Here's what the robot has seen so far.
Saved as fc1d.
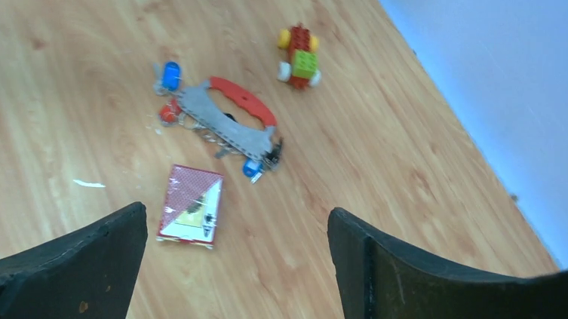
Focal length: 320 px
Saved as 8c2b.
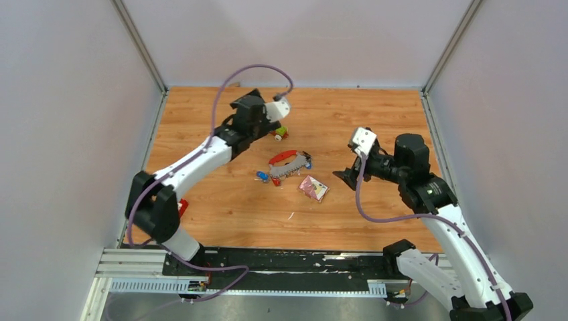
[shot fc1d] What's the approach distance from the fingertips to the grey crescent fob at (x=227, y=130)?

Roughly 24.9 cm ahead of the tips.

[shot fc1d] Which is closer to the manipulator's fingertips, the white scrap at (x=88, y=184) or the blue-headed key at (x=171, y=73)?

the white scrap

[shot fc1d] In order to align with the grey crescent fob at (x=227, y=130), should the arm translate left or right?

left

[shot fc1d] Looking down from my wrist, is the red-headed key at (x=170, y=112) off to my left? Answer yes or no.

Yes

